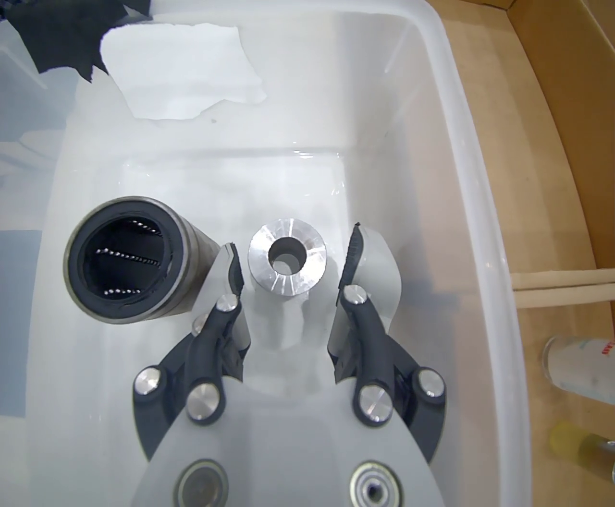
Is it pixel <46, 332> or pixel <439, 45> that's farther from the camera?
=> pixel <46, 332>
What's the spatial distance between pixel <439, 45> and pixel <287, 21>? I need it in cm.
=> It comes to 6.3 cm.
Which would the camera see as farther away: pixel <80, 211> or pixel <436, 251>?
=> Pixel <80, 211>, by depth.
Can you see whether pixel <258, 237> or pixel <316, 351> is farther from the camera?
=> Pixel <316, 351>.
Depth estimate for pixel <287, 21>, please. I need it in cm.
=> It's about 9.2 cm away.
Judging from the image, how far is pixel <436, 251> from pixel <316, 351>? I need it in cm.
=> Roughly 10.5 cm in a straight line.
